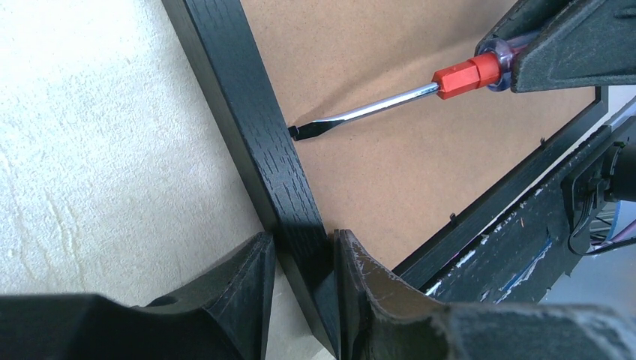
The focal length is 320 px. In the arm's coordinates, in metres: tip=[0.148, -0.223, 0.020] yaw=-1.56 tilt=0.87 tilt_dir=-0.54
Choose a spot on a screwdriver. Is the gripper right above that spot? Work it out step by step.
Screwdriver: at (484, 70)
Spot straight below the gripper: (305, 237)
Error right in the picture ≈ 0.048 m
Error up in the picture ≈ 0.070 m
Picture right, in the arm's axes = (cos(yaw), sin(yaw)) = (cos(-1.56), sin(-1.56)) = (0.011, -1.000)
Picture up, in the arm's axes = (-sin(yaw), cos(yaw)) = (1.000, 0.011)
Move = error right × picture right + error up × picture up = 0.048 × (0.011, -1.000) + 0.070 × (1.000, 0.011) = (0.071, -0.047) m
New position = tip + move = (0.148, -0.223) + (0.071, -0.047) = (0.219, -0.270) m
Distance to move = √(0.071² + (-0.047)²) = 0.085 m
Lined up (within 0.02 m)? 0.085 ≥ 0.02, so no
